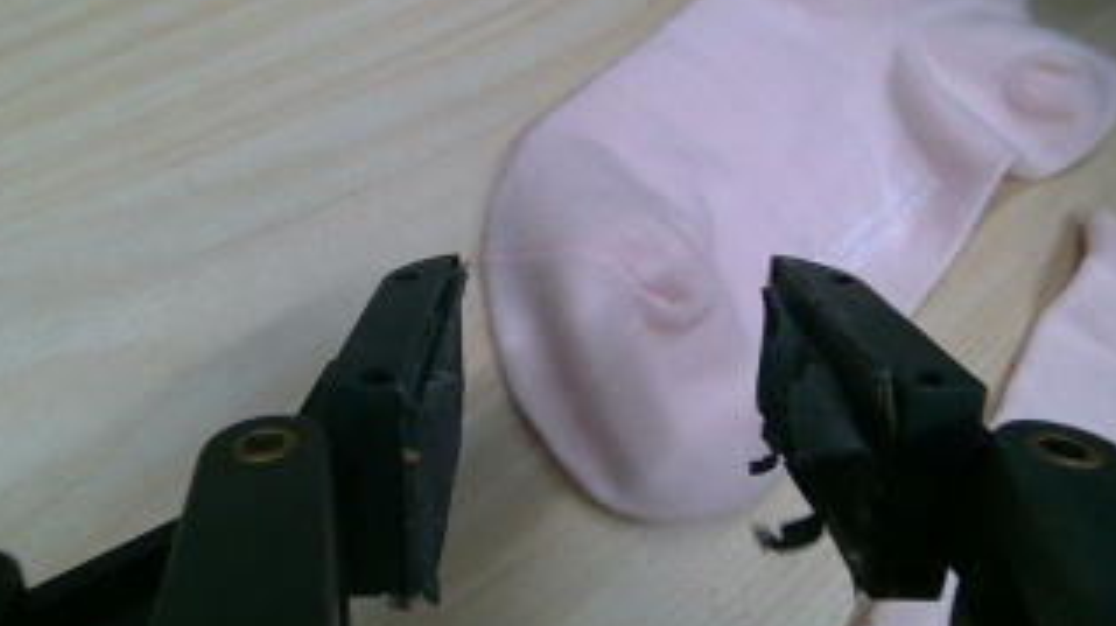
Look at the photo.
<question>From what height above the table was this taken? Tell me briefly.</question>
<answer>The camera is at 12.9 cm.</answer>
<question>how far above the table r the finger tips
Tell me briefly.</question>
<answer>I'd estimate 2.7 cm.</answer>
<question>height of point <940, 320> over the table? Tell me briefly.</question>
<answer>Its height is 0.0 cm.</answer>
